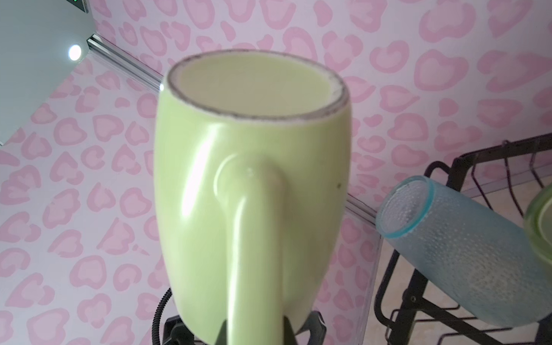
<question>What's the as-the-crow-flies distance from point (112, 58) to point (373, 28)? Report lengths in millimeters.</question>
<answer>642 mm</answer>
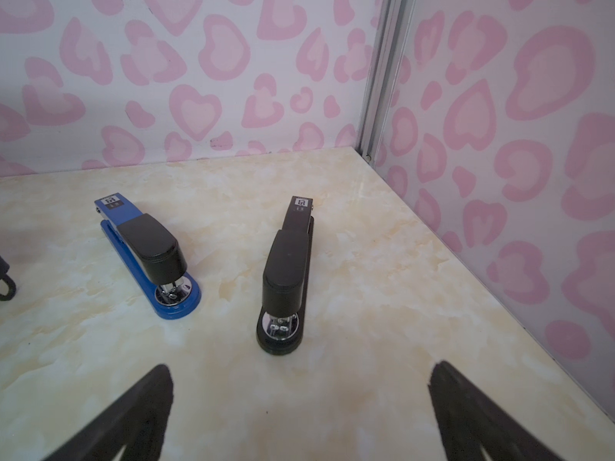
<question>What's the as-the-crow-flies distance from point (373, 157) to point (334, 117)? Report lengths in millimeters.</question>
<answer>104 mm</answer>
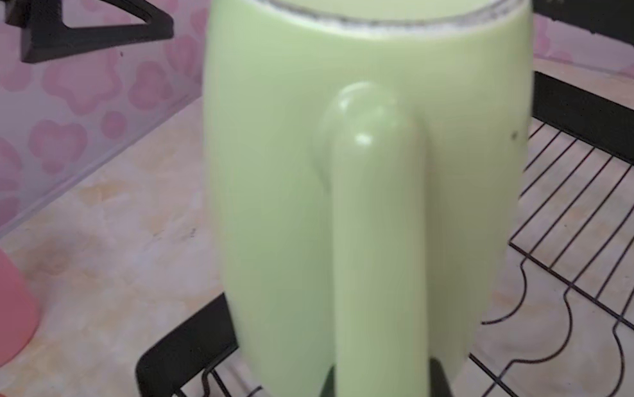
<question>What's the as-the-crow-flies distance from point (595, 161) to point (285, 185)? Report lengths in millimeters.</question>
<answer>425 mm</answer>
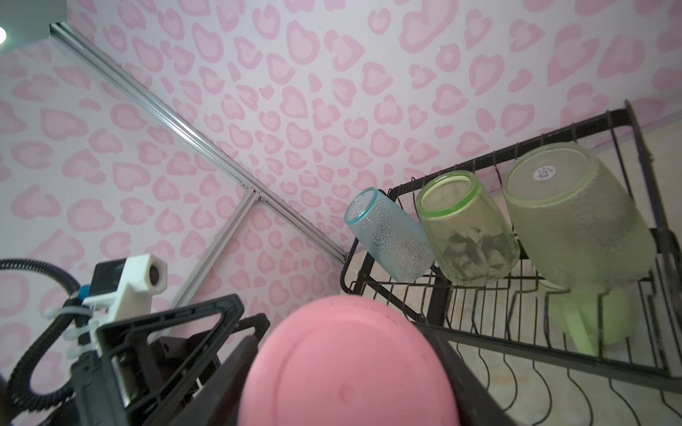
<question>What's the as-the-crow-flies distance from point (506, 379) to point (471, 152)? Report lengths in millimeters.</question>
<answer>410 mm</answer>
